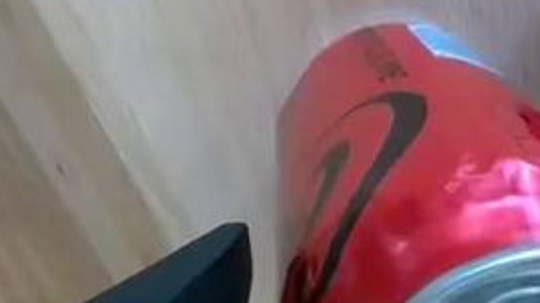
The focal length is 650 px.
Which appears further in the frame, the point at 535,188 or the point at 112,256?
the point at 112,256

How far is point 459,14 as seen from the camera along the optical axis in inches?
7.35

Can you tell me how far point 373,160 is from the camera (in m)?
0.096

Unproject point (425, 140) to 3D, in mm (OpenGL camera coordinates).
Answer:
(23, 2, -95)

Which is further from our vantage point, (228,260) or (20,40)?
(20,40)

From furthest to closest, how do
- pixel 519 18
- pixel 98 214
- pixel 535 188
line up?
pixel 98 214 → pixel 519 18 → pixel 535 188

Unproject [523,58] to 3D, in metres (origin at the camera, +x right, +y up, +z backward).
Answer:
(0.078, 0.029, -0.190)

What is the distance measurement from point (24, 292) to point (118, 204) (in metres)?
0.051

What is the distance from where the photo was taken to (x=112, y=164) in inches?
9.98

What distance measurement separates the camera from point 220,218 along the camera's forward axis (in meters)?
0.211

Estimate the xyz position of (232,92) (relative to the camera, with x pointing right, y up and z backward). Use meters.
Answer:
(-0.010, 0.017, -0.197)

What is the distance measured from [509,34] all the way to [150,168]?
0.116 m

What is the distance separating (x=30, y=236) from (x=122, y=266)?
3.4 cm

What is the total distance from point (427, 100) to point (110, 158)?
0.166 metres

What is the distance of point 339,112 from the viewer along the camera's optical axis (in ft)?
0.409

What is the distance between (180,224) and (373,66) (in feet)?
0.318

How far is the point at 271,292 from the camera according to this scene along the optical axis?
221mm

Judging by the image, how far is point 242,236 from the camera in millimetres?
104

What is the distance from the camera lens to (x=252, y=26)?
0.624ft

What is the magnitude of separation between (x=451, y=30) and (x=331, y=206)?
0.375 feet

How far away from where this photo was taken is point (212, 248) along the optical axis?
0.318ft

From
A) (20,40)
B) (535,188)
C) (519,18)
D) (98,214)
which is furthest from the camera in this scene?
(98,214)

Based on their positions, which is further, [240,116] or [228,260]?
[240,116]
